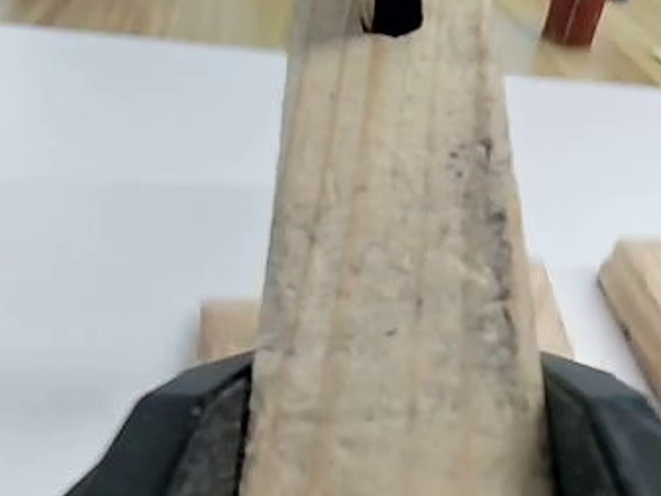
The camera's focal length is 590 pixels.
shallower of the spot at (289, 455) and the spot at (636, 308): the spot at (289, 455)
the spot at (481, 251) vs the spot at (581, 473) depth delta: 1.0 inches
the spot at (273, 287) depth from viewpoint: 3.5 inches
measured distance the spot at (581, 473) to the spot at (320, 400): 1.3 inches
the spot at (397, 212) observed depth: 3.7 inches
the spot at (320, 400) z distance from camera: 3.1 inches
